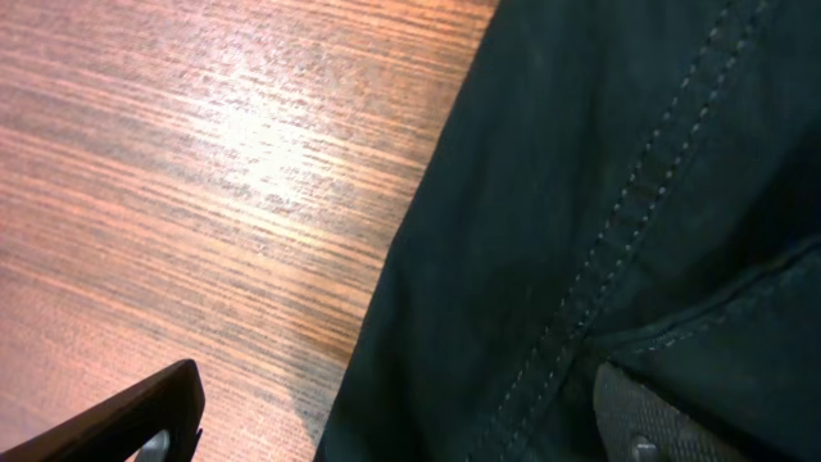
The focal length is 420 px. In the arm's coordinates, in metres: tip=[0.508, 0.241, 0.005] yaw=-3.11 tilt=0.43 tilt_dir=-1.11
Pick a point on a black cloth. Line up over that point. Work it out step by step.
Black cloth: at (603, 232)
Where the gripper would land: (416, 361)
Gap right in the picture ≈ 0.045 m
Gap up in the picture ≈ 0.035 m
Picture right, in the arm's axes = (cos(yaw), sin(yaw)) = (cos(-3.11), sin(-3.11)) = (-1.000, -0.032)
Picture up, in the arm's axes = (-sin(yaw), cos(yaw)) = (0.032, -1.000)
Move = gap right · picture right + gap up · picture up = 0.045 · (-1.000, -0.032) + 0.035 · (0.032, -1.000) = (-0.044, -0.036) m
New position = tip + move = (0.508, 0.241) + (-0.044, -0.036) = (0.464, 0.205) m
Distance to move = √((-0.044)² + (-0.036)²) = 0.057 m
Lined up before moving (within 0.02 m)? 0.057 ≥ 0.02, so no
